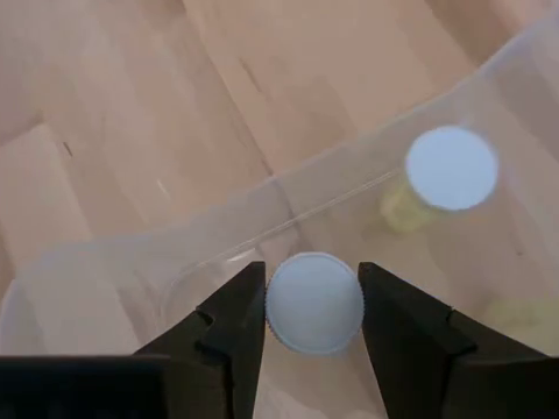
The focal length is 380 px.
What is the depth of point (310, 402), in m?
0.160
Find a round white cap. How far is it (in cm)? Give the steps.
Position in the image: (452, 158)
Edge pixels: (420, 136), (484, 200)
Span in pixels = sqrt((484 - 420)**2 + (200 - 136)**2) = 91 px
True span ~ 2.5 cm
Depth = focal length * true span / span in pixels = 380 * 2.5 / 91 = 10.4 cm
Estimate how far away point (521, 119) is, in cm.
17.7
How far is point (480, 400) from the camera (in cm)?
5.3
